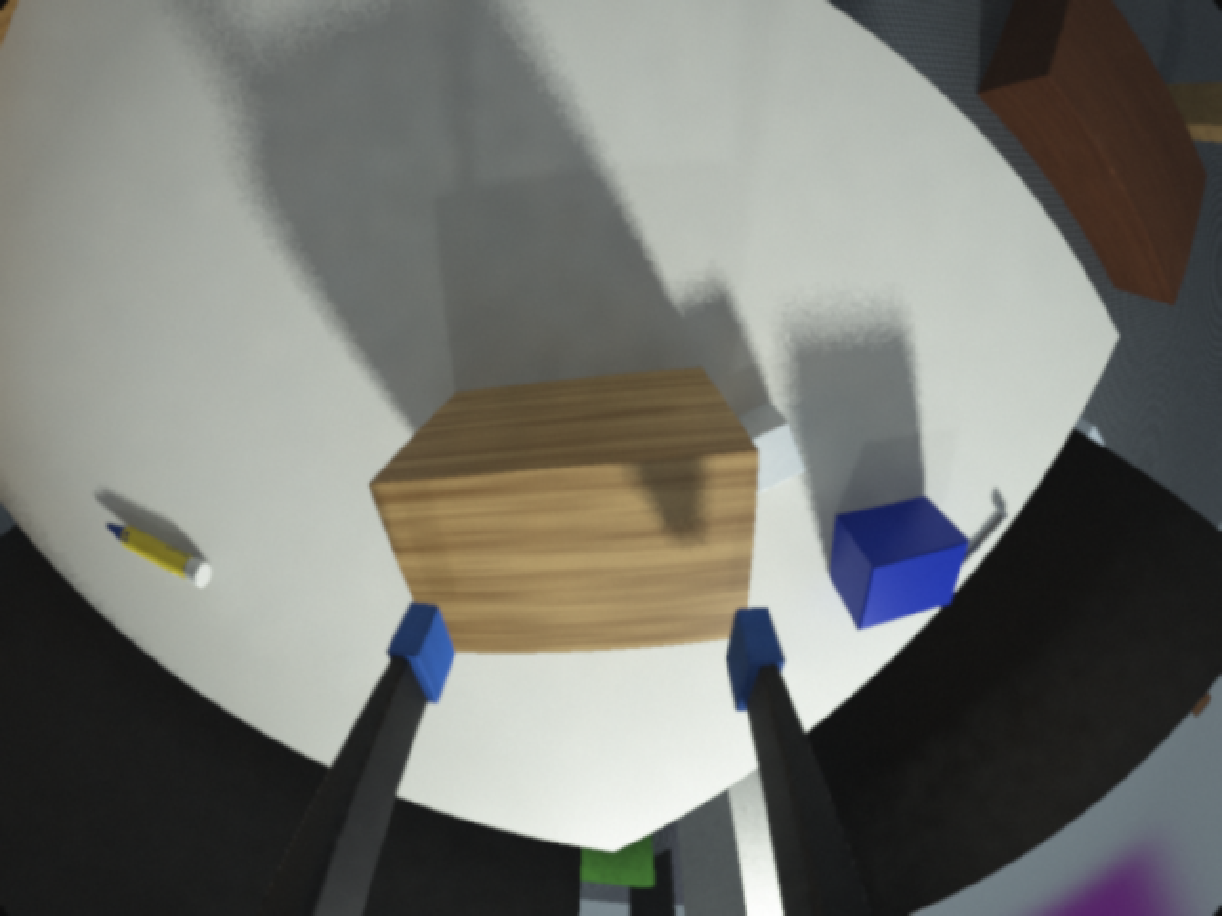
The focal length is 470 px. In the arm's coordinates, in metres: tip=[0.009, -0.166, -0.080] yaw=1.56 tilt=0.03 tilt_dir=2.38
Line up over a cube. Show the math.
Cube: at (772, 445)
Spot straight below the gripper: (587, 604)
Error right in the picture ≈ 0.061 m
Error up in the picture ≈ 0.022 m
Picture right, in the arm's axes = (cos(yaw), sin(yaw)) = (cos(1.56), sin(1.56)) = (0.011, 1.000)
Picture up, in the arm's axes = (-sin(yaw), cos(yaw)) = (-1.000, 0.011)
Move = error right × picture right + error up × picture up = 0.061 × (0.011, 1.000) + 0.022 × (-1.000, 0.011) = (-0.021, 0.061) m
Target = tip + move = (0.009, -0.166) + (-0.021, 0.061) = (-0.012, -0.105) m
Length of the move = √((-0.021)² + 0.061²) = 0.065 m
Already lined up (within 0.02 m)? 0.065 ≥ 0.02, so no
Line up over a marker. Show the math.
Marker: at (163, 554)
Spot straight below the gripper: (587, 604)
Error right in the picture ≈ -0.278 m
Error up in the picture ≈ -0.047 m, ignoring height (the point only appears above the landing spot because of the viewpoint)
Picture right, in the arm's axes = (cos(yaw), sin(yaw)) = (cos(1.56), sin(1.56)) = (0.011, 1.000)
Picture up, in the arm's axes = (-sin(yaw), cos(yaw)) = (-1.000, 0.011)
Move = error right × picture right + error up × picture up = -0.278 × (0.011, 1.000) + (-0.047) × (-1.000, 0.011) = (0.044, -0.279) m
Target = tip + move = (0.009, -0.166) + (0.044, -0.279) = (0.053, -0.445) m
Length of the move = √(0.044² + (-0.279)²) = 0.282 m
Already lined up (within 0.02 m)? 0.282 ≥ 0.02, so no
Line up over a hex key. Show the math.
Hex key: at (990, 531)
Spot straight below the gripper: (587, 604)
Error right in the picture ≈ 0.208 m
Error up in the picture ≈ -0.039 m, ignoring height (the point only appears above the landing spot because of the viewpoint)
Picture right, in the arm's axes = (cos(yaw), sin(yaw)) = (cos(1.56), sin(1.56)) = (0.011, 1.000)
Picture up, in the arm's axes = (-sin(yaw), cos(yaw)) = (-1.000, 0.011)
Move = error right × picture right + error up × picture up = 0.208 × (0.011, 1.000) + (-0.039) × (-1.000, 0.011) = (0.041, 0.208) m
Target = tip + move = (0.009, -0.166) + (0.041, 0.208) = (0.050, 0.042) m
Length of the move = √(0.041² + 0.208²) = 0.212 m
Already lined up (within 0.02 m)? 0.212 ≥ 0.02, so no
